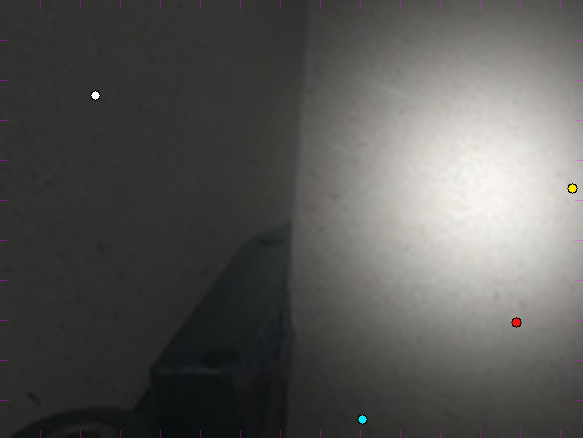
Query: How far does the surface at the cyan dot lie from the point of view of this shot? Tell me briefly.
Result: That's 8.2 cm.
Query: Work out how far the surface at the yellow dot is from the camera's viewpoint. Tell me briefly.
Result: I'd estimate 10.3 cm.
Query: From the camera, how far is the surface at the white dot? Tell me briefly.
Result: It's about 16.7 cm away.
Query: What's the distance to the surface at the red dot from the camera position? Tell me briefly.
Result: I'd say 8.7 cm.
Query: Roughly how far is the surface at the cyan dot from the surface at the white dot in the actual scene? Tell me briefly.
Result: About 10.3 cm apart.
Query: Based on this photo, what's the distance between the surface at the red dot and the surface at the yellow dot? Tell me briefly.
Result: I'd say 2.4 cm.
